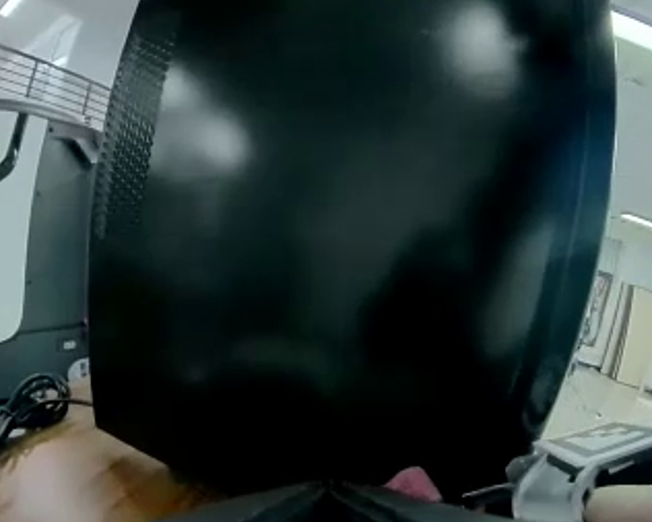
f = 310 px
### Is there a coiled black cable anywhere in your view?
Yes, at the lower left.

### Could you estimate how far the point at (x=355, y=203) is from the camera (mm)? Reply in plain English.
I'd say 198 mm.

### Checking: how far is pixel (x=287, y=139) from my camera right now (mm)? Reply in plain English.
Approximately 208 mm.

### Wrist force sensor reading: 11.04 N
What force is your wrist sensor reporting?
My wrist force sensor is reporting 11.04 N.

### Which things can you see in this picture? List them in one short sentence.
I can see a large glossy black box-shaped object, a black cable, a wooden surface, a railing, ceiling lights and part of a gripper.

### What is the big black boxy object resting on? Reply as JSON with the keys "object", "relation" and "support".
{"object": "big black boxy object", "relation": "on", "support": "wooden surface"}

